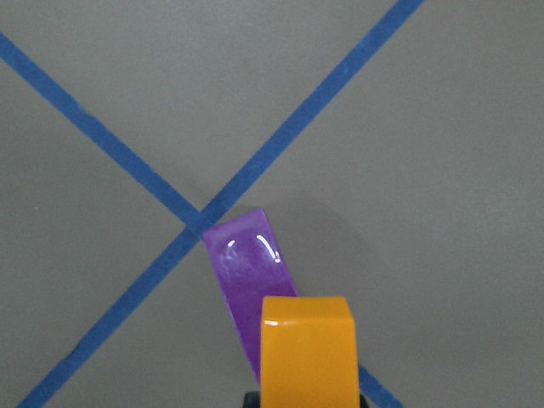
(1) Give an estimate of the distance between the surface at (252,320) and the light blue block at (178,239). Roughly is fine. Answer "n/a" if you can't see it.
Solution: n/a
